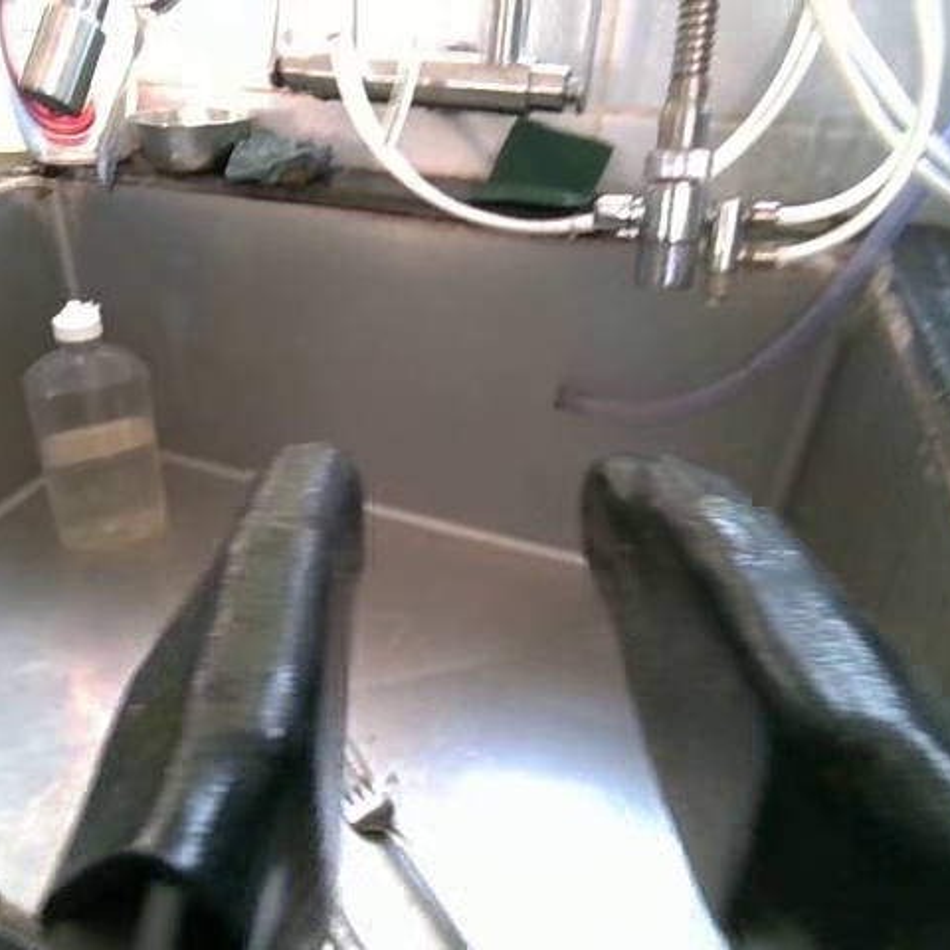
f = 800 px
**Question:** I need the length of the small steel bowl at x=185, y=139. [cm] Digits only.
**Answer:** 7

